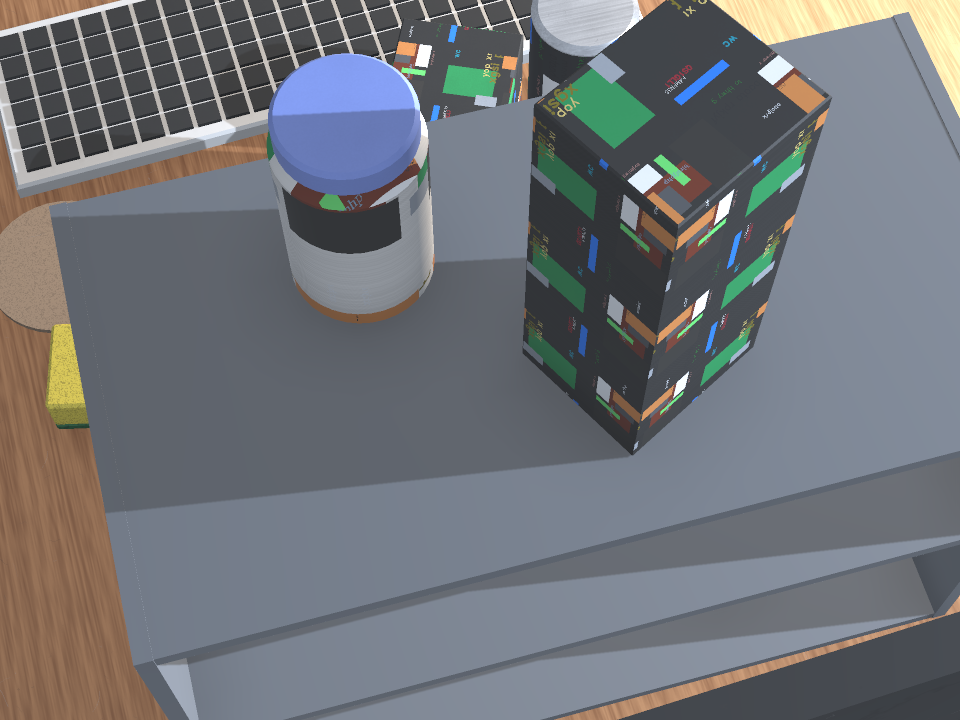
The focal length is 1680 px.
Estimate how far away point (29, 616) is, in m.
0.974
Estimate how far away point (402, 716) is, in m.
0.939
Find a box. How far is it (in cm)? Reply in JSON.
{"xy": [662, 212], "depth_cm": 55.2}
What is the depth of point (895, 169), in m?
0.782
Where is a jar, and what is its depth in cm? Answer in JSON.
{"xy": [353, 186], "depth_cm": 64.5}
